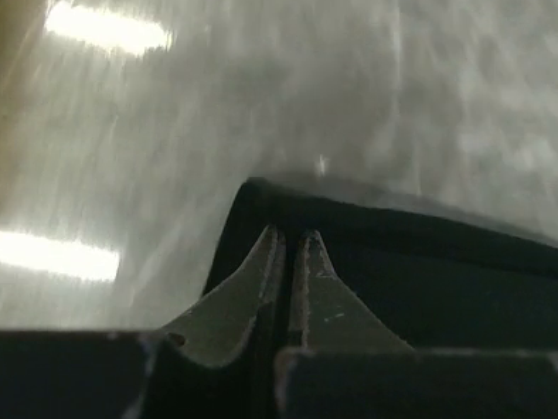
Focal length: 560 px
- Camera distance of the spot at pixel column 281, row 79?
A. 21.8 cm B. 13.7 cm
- A. 21.8 cm
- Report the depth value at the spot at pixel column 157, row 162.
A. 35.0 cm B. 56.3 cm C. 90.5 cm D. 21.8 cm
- D. 21.8 cm
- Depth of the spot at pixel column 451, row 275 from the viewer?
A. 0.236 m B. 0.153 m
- A. 0.236 m
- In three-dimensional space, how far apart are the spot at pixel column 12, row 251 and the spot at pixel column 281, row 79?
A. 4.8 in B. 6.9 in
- A. 4.8 in
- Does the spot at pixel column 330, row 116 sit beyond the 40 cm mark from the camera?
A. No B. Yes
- A. No
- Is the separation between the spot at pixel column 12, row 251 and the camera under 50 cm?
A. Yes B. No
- A. Yes
